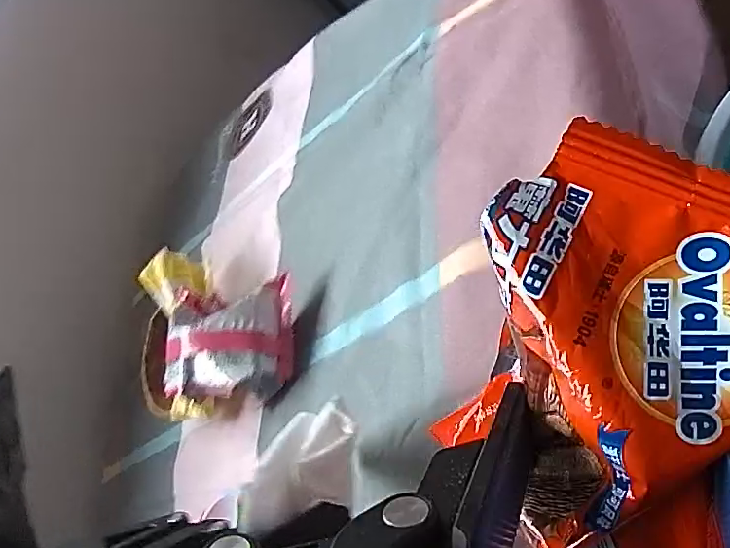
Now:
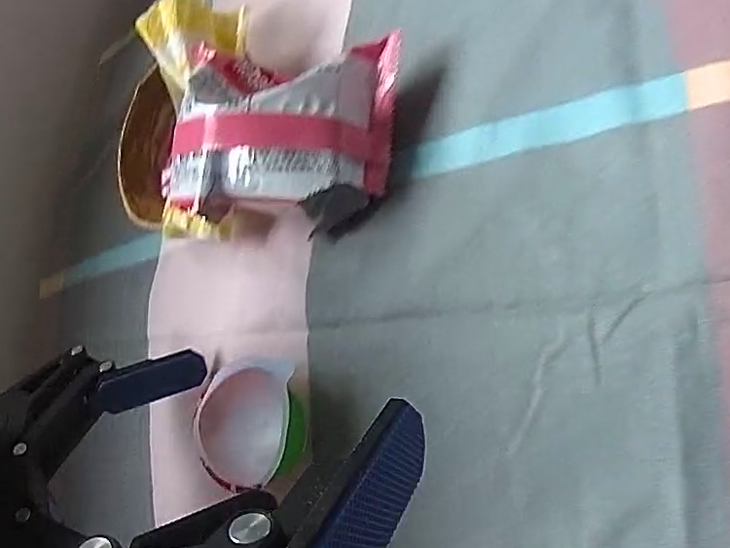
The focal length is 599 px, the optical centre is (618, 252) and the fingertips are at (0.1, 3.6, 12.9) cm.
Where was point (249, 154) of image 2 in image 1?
[206, 357]
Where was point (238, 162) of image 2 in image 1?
[201, 362]
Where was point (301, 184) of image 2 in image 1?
[235, 374]
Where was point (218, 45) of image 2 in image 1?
[194, 287]
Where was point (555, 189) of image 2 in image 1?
[376, 358]
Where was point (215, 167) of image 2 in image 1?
[189, 368]
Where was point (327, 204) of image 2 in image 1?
[263, 388]
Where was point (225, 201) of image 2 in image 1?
[199, 390]
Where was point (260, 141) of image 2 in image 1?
[211, 348]
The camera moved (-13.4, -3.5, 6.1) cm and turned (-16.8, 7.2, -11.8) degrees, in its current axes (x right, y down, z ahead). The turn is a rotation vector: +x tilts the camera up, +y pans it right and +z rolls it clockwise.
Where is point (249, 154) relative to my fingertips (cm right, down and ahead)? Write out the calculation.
Match in image 1: (206, 357)
Lens distortion: too large to triangulate
Depth ≈ 18.4 cm
Right of the camera ≈ -13.3 cm
Down from the camera ≈ -3.5 cm
Offset = (right, down, depth) - fingertips = (-13.3, -3.5, 18.4) - (0.1, 3.6, 12.9) = (-13.4, -7.1, 5.5) cm
Would the fingertips close on that exact spot? no
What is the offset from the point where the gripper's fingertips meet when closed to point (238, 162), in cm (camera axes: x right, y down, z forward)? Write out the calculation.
Match in image 1: (201, 362)
Lens distortion: too large to triangulate
Depth ≈ 18.4 cm
Right of the camera ≈ -13.7 cm
Down from the camera ≈ -3.3 cm
Offset = (right, down, depth) - fingertips = (-13.7, -3.3, 18.4) - (0.1, 3.6, 12.9) = (-13.8, -6.9, 5.5) cm
Would the fingertips close on that exact spot? no
